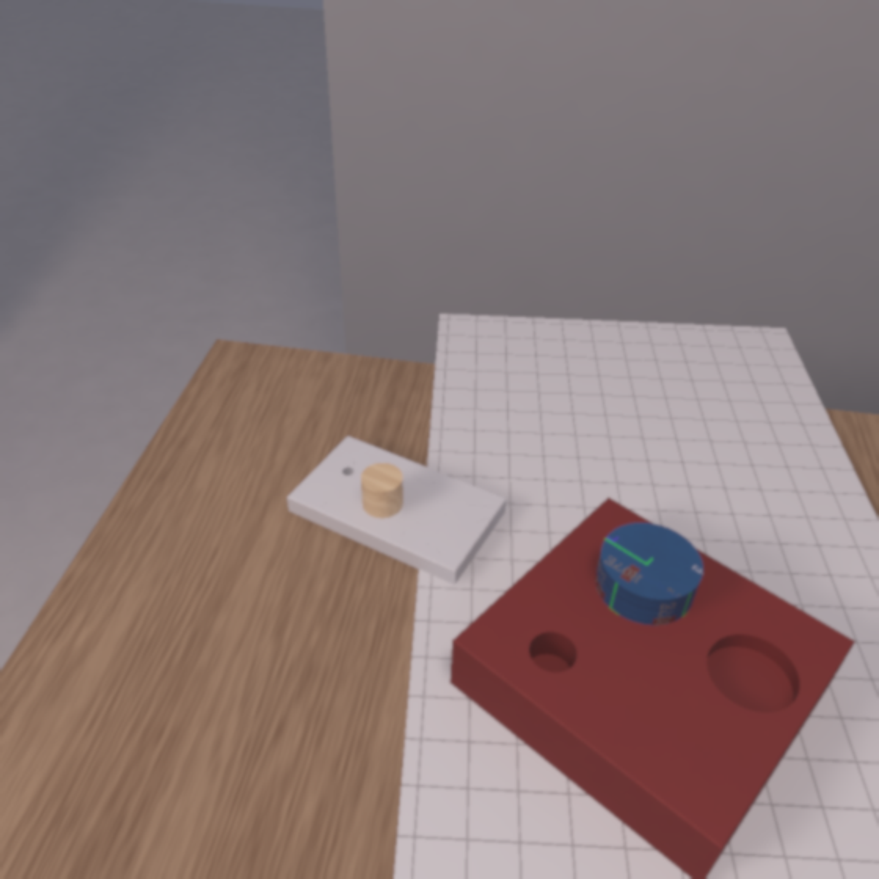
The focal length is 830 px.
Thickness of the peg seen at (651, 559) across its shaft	0.04 m
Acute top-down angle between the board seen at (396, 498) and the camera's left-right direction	29°
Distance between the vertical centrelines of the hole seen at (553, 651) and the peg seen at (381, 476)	0.12 m
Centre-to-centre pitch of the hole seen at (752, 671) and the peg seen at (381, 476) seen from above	0.17 m
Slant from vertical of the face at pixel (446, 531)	90°
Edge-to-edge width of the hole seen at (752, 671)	0.03 m
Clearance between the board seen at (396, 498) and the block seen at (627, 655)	0.03 m
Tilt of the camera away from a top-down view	49°
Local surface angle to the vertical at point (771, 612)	90°
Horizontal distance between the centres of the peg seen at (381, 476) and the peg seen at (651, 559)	0.12 m
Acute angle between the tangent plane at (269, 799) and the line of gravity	90°
